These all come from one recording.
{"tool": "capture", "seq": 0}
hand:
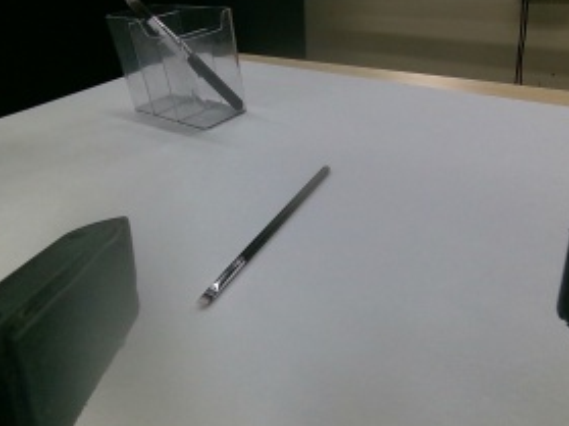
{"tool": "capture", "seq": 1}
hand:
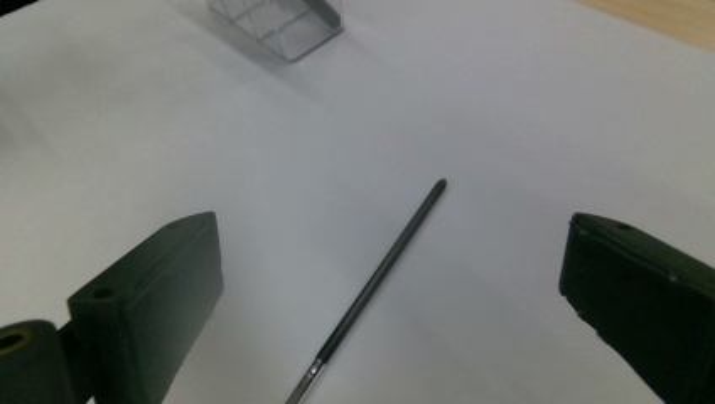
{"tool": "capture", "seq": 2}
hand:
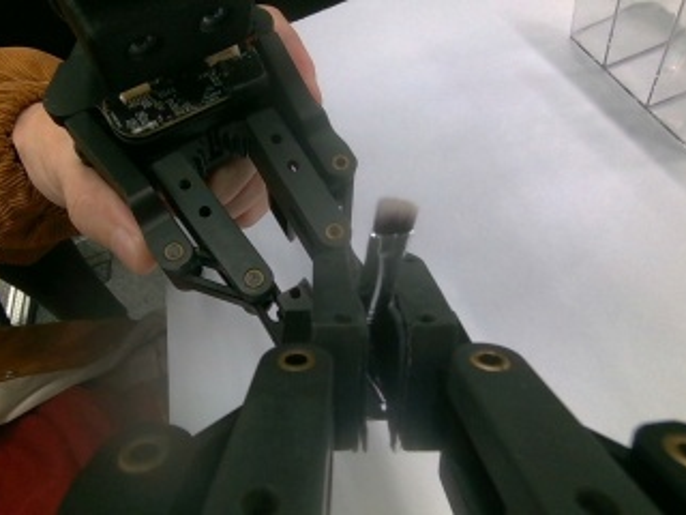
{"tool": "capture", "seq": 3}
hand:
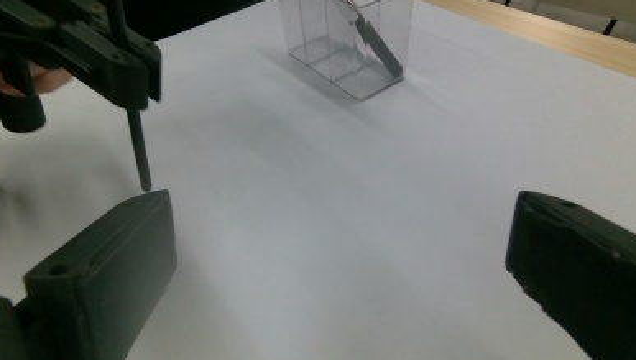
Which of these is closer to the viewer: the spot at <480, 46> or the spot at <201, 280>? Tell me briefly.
The spot at <201, 280>, it seems.
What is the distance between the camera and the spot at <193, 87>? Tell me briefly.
Roughly 36.9 cm from the viewpoint.
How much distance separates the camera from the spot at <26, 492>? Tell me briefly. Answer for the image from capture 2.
Its depth is about 29.7 cm.
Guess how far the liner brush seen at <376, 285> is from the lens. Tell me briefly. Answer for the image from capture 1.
Looks like 18.1 cm.
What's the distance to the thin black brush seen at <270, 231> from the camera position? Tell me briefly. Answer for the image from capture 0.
Around 27.5 cm.
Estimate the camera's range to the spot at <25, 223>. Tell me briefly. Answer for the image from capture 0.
I'd estimate 32.5 cm.
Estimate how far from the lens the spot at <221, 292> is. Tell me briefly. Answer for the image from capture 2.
That's 12.9 cm.
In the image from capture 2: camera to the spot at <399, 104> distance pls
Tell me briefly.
It's 32.8 cm away.
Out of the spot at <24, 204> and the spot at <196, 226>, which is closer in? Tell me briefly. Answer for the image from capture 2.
The spot at <196, 226> is nearer.
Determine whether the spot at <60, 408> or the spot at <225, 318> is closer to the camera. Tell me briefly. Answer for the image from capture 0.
The spot at <60, 408> sits closer.
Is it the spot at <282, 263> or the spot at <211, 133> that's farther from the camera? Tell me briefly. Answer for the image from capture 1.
That would be the spot at <211, 133>.
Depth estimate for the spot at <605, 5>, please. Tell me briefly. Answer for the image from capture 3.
I'd say 117.4 cm.
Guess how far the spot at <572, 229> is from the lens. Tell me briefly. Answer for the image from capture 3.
Approximately 7.3 cm.
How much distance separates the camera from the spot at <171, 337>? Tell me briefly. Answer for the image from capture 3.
Its depth is about 19.8 cm.
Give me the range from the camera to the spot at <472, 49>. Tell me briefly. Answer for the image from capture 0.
141.3 cm.
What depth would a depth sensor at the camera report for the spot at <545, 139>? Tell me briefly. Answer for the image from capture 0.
It's 33.0 cm away.
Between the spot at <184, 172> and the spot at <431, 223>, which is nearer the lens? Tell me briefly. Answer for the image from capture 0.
It looks like the spot at <431, 223> is nearer.
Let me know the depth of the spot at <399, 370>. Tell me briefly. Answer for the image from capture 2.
8.0 cm, roughly.
